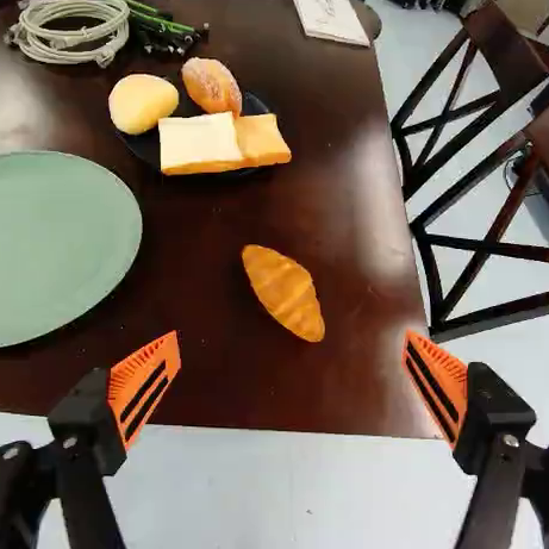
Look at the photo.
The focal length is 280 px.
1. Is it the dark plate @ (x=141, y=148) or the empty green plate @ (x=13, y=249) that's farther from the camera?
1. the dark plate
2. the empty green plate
1
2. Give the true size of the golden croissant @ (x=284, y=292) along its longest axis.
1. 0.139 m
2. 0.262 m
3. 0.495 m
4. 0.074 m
1
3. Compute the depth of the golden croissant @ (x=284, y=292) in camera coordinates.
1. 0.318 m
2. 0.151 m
1
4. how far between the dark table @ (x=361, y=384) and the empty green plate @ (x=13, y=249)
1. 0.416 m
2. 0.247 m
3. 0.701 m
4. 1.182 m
1
